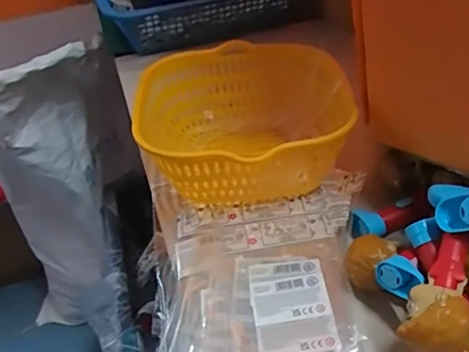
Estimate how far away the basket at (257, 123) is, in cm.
46.8
